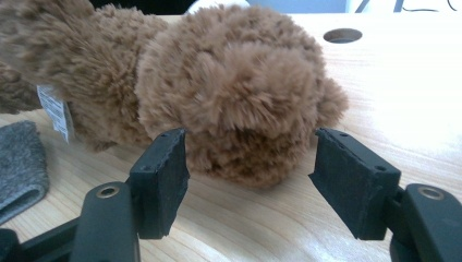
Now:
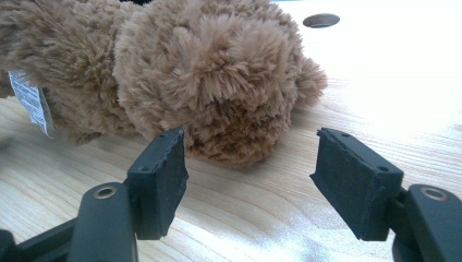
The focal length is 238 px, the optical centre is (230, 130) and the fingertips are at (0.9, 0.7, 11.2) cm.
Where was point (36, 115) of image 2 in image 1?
[59, 124]
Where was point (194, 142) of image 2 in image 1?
[212, 165]
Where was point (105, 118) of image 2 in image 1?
[124, 131]
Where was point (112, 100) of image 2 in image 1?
[132, 115]
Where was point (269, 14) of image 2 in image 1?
[294, 40]
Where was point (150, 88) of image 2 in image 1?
[171, 111]
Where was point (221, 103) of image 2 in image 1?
[242, 131]
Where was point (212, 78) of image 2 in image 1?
[234, 107]
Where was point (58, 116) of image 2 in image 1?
[79, 125]
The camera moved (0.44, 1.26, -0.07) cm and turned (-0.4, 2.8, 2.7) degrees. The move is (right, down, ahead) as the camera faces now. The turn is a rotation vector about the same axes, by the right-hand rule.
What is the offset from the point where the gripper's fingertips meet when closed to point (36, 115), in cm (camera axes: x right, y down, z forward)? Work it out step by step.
Match in image 1: (59, 124)
Lens distortion: small
Without the rotation = (59, 124) rotated by (0.4, -2.8, -2.7) degrees = (41, 131)
Parallax in y = 131 - 115 = 16 px
Pixels from centre = 131 - 130 = 1 px
Depth = (focal length · move down - pixels from centre · move ahead) / parallax = (238 · 1.26 - 1 · (-0.07)) / 16 = (299.88 - (-0.07)) / 16 = 299.95 / 16 = 18.7 cm
Right of the camera ≈ -15.4 cm
Down from the camera ≈ -1.2 cm
Offset = (right, down, depth) - fingertips = (-15.4, -1.2, 18.7) - (0.9, 0.7, 11.2) = (-16.3, -1.9, 7.5) cm
Between the fingers? no
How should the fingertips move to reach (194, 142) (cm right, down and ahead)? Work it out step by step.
Match in image 1: (212, 165)
Lens distortion: small
Without the rotation = (212, 165) rotated by (0.4, -2.8, -2.7) degrees = (202, 165)
Parallax in y = 165 - 142 = 23 px
Pixels from centre = 165 - 130 = 35 px
Depth = (focal length · move down - pixels from centre · move ahead) / parallax = (238 · 1.26 - 35 · (-0.07)) / 23 = (299.88 - (-2.45)) / 23 = 302.33 / 23 = 13.1 cm
Right of the camera = (x - centre x) · depth / focal length = (194 - 230) · 13.1 / 238 = -2.0 cm
Down from the camera = (y - centre y) · depth / focal length = (142 - 130) · 13.1 / 238 = 0.7 cm
Offset = (right, down, depth) - fingertips = (-2.0, 0.7, 13.1) - (0.9, 0.7, 11.2) = (-2.9, 0.0, 1.9) cm
Between the fingers? no
